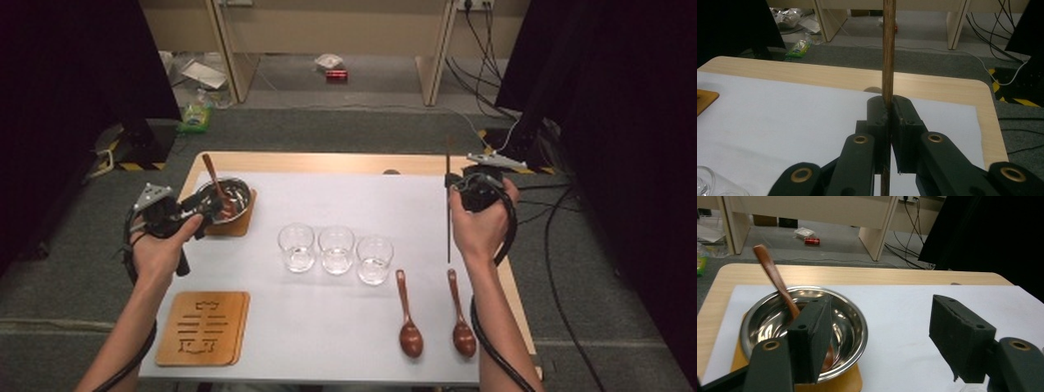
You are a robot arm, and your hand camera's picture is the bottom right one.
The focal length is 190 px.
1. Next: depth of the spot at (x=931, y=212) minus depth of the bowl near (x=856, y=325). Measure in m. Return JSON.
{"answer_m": 1.45}
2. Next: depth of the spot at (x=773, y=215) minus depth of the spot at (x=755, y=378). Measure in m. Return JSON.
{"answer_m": 1.31}
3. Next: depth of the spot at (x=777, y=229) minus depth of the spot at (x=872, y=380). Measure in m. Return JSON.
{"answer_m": 1.71}
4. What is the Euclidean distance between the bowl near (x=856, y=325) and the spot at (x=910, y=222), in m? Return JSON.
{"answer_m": 1.66}
